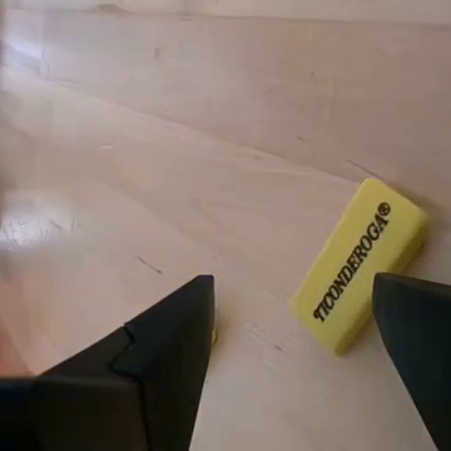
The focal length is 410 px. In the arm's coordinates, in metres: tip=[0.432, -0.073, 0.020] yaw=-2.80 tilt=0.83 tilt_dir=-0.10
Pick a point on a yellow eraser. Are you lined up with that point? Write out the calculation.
Yellow eraser: at (358, 264)
Spot straight below the gripper: (337, 283)
Gap right in the image ~ 0.006 m
Gap up in the image ~ 0.006 m
Image right, in the arm's axes = (cos(yaw), sin(yaw)) = (cos(-2.80), sin(-2.80)) = (-0.942, -0.335)
Image up, in the arm's axes = (-sin(yaw), cos(yaw)) = (0.335, -0.942)
Move = gap right * image right + gap up * image up = 0.006 * (-0.942, -0.335) + 0.006 * (0.335, -0.942) = (-0.004, -0.008) m
Target = tip + move = (0.432, -0.073) + (-0.004, -0.008) = (0.428, -0.081) m
Length of the move = sqrt((-0.004)**2 + (-0.008)**2) = 0.009 m
Lined up (within 0.02 m)? 0.009 < 0.02, so yes
